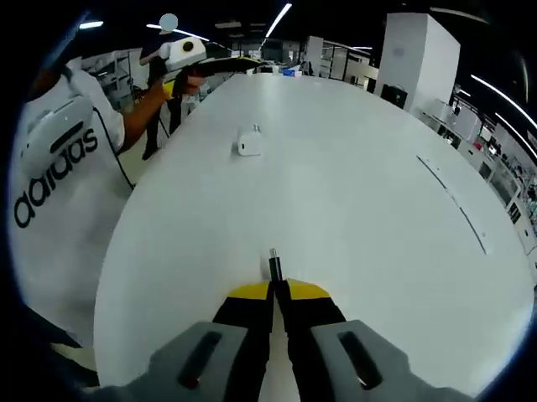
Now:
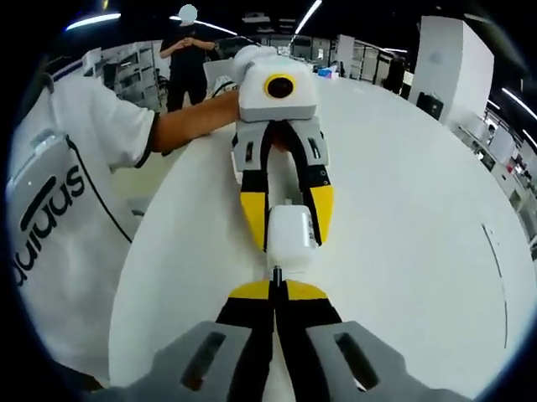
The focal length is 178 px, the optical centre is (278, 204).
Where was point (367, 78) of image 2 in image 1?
[336, 77]
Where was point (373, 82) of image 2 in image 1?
[342, 80]
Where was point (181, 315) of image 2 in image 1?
[182, 184]
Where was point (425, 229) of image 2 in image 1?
[350, 147]
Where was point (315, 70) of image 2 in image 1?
[280, 71]
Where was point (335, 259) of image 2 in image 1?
[277, 153]
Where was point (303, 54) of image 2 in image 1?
[273, 57]
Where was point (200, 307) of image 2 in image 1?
[195, 178]
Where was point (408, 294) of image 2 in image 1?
[334, 171]
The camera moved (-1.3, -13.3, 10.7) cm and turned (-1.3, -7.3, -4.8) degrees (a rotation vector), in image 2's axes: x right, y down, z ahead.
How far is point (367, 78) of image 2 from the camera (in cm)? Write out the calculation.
Same point in image 1: (336, 77)
Lens distortion: too large to triangulate
Depth ~ 479.5 cm
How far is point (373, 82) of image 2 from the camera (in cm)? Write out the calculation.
Same point in image 1: (342, 80)
Lens distortion: too large to triangulate
Depth ~ 479.4 cm
